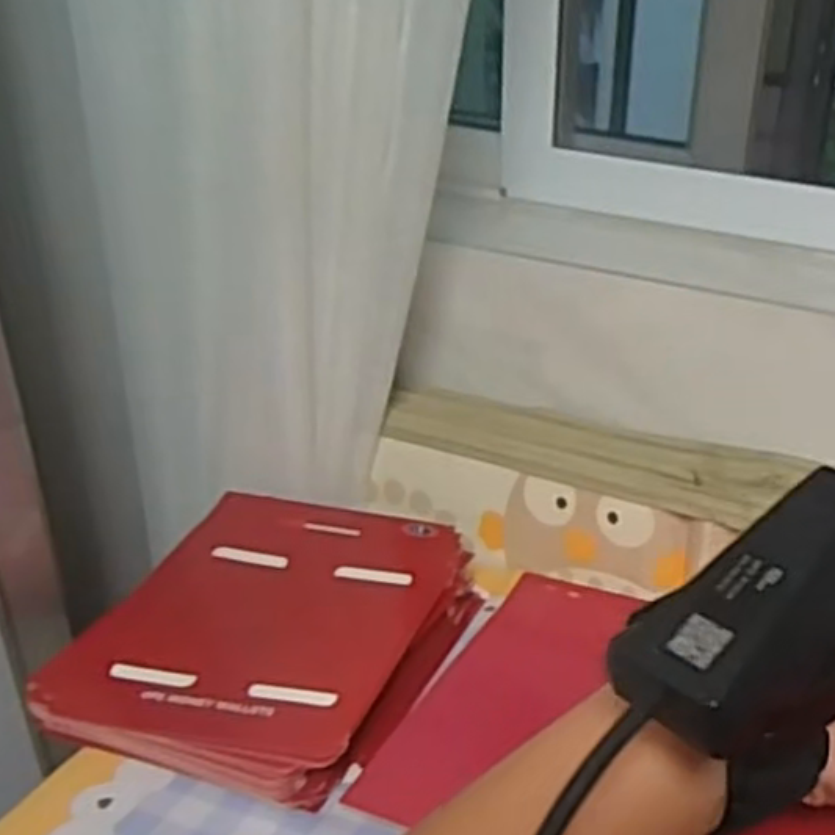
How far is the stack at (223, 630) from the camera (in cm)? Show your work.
Opposite edges: (31, 716), (467, 550)
Real span: about 32.8 cm
Apparent span = sqrt((467 - 31)^2 + (716 - 550)^2) = 467 px
Focal length: about 1060 px
Depth = focal length * real span / apparent span = 1060 * 32.8 / 467 = 74.4 cm
